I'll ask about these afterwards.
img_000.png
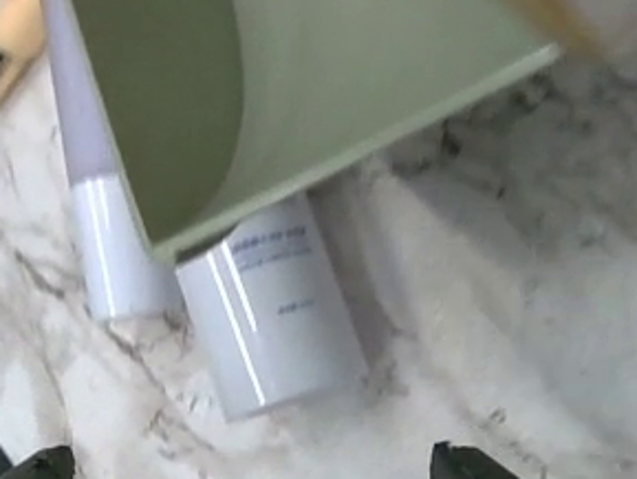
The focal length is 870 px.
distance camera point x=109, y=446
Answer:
Approx. 31 centimetres
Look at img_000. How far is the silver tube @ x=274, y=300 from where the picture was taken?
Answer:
Approx. 24 centimetres
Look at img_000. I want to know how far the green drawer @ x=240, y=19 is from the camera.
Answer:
Approx. 23 centimetres
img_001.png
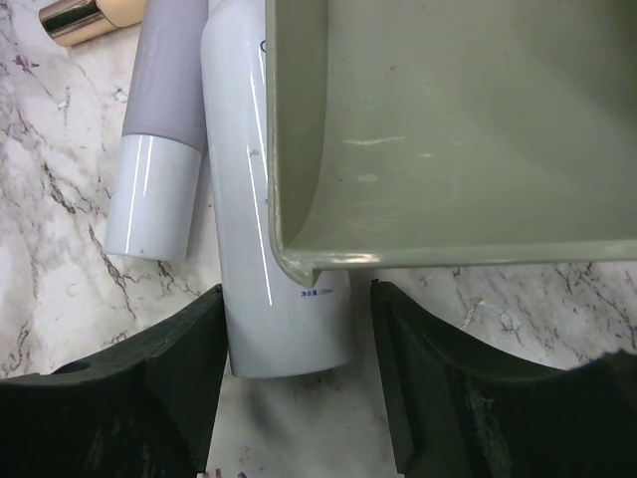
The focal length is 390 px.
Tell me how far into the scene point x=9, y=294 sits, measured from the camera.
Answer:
Approx. 18 centimetres
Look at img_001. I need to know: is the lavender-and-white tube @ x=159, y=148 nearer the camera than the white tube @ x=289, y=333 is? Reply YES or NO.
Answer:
NO
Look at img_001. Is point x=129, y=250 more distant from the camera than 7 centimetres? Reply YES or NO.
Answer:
YES
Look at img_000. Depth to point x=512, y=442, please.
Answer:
Approx. 24 centimetres
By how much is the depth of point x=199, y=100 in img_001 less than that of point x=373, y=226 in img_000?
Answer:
11 centimetres
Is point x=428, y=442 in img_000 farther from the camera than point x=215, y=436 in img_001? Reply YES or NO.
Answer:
YES
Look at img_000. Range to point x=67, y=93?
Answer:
Approx. 29 centimetres
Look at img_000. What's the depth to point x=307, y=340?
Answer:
Approx. 24 centimetres
